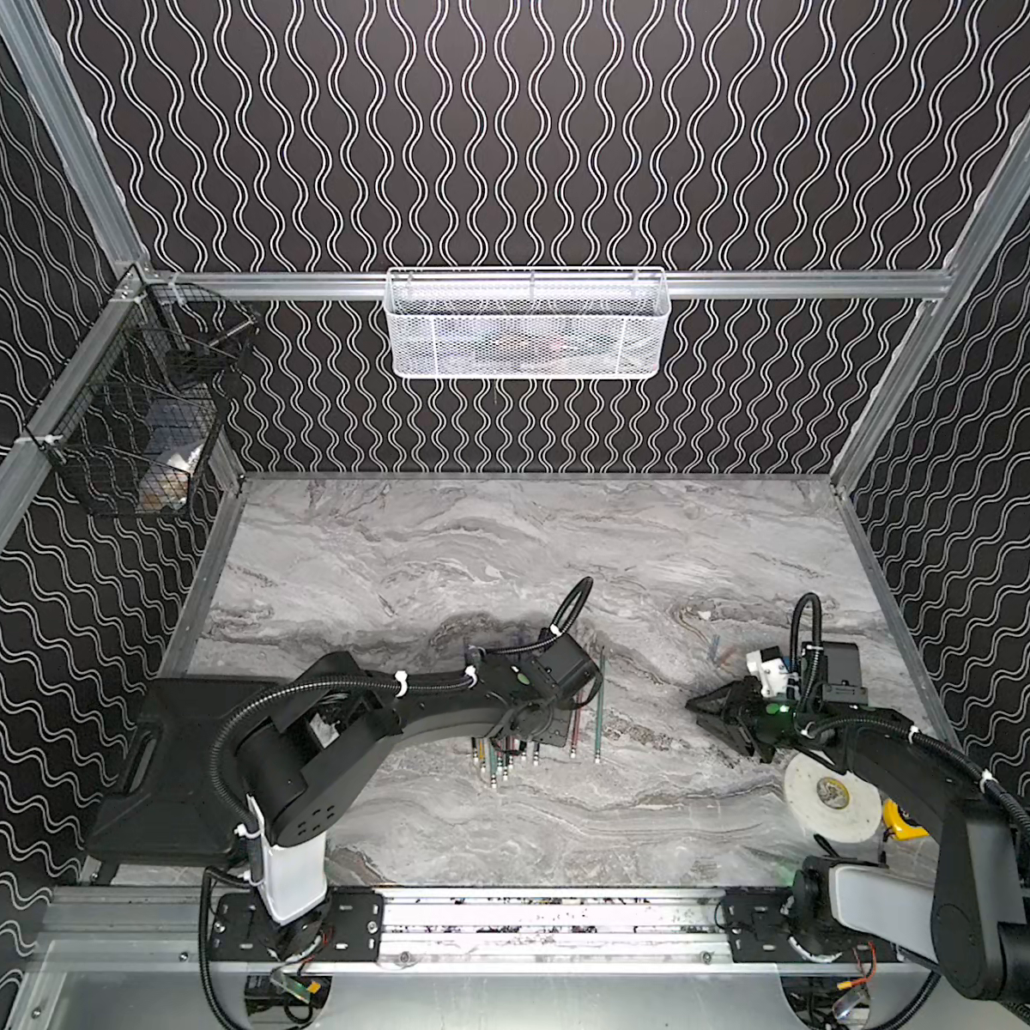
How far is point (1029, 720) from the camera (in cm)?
82.0
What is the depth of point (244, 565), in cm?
110.4
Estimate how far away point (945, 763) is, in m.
0.55
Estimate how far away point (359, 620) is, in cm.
103.1
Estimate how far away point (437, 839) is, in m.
0.83
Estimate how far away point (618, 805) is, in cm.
85.3
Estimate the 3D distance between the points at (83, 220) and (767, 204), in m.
0.93
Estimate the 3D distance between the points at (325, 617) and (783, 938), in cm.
76.1
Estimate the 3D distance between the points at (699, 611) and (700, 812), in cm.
31.8
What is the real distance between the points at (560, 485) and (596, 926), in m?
0.73
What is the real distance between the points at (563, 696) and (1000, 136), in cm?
90.2
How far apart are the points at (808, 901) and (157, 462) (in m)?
0.92
